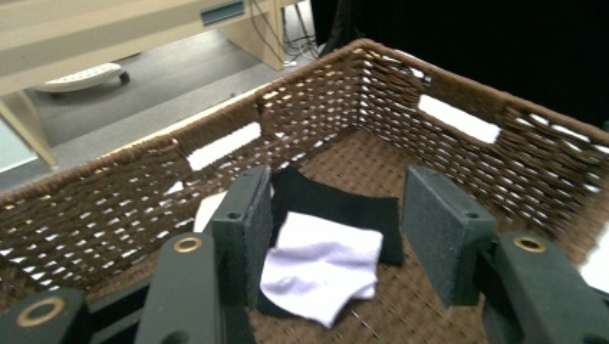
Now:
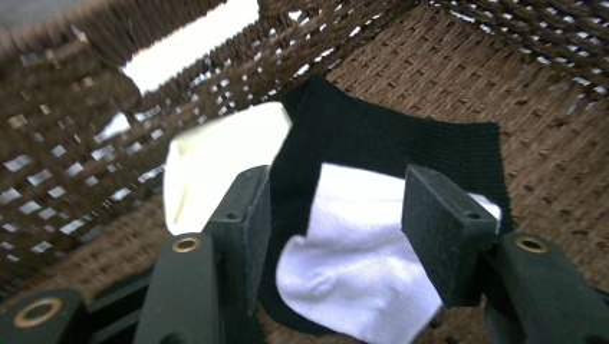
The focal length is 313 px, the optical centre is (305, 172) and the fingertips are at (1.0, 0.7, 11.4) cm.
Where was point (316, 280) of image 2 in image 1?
[282, 276]
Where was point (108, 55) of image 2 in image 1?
[184, 150]
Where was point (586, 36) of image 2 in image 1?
[443, 151]
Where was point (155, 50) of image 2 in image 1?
[204, 150]
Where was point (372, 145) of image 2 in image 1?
[319, 204]
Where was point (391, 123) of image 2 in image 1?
[333, 195]
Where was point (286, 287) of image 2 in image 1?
[264, 281]
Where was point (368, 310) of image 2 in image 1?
[312, 297]
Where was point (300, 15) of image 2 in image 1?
[283, 134]
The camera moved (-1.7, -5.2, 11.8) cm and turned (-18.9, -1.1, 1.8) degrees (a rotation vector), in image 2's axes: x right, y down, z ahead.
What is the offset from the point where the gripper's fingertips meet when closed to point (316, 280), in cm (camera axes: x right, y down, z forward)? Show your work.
In image 1: (282, 276)
Lens distortion: small
Corrected for the turn = (282, 276) rotated by (18.9, 1.1, -1.8) degrees = (291, 170)
Disparity in y = 170 - 280 = -110 px
Pixels from centre = 170 - 172 = -2 px
Depth = (focal length * move down - pixels from centre * move ahead) / disparity = (313 * (-5.2) - (-2) * 11.8) / (-110) = (-1627.6 - (-23.6)) / (-110) = -1604 / (-110) = 14.6 cm
Right of the camera = (x - centre x) * depth / focal length = (316 - 305) * 14.6 / 313 = 0.5 cm
Down from the camera = (y - centre y) * depth / focal length = (280 - 172) * 14.6 / 313 = 5.0 cm
From the fingertips = (right, down, depth) - fingertips = (0.5, 5.0, 14.6) - (1.0, 0.7, 11.4) = (-0.5, 4.3, 3.2) cm
Between the fingers? no
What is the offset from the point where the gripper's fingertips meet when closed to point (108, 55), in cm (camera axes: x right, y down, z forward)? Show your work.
In image 1: (184, 150)
Lens distortion: small
Corrected for the turn = (184, 150) rotated by (18.9, 1.1, -1.8) degrees = (179, 44)
Disparity in x = 179 - 108 = 71 px
Pixels from centre = 179 - 305 = -126 px
Depth = (focal length * move right - pixels from centre * move ahead) / disparity = (313 * (-1.7) - (-126) * 11.8) / 71 = (-532.1 - (-1486.8)) / 71 = 954.7 / 71 = 13.4 cm
Right of the camera = (x - centre x) * depth / focal length = (108 - 305) * 13.4 / 313 = -8.4 cm
Down from the camera = (y - centre y) * depth / focal length = (55 - 172) * 13.4 / 313 = -5.0 cm
From the fingertips = (right, down, depth) - fingertips = (-8.4, -5.0, 13.4) - (1.0, 0.7, 11.4) = (-9.4, -5.7, 2.0) cm
Between the fingers? no
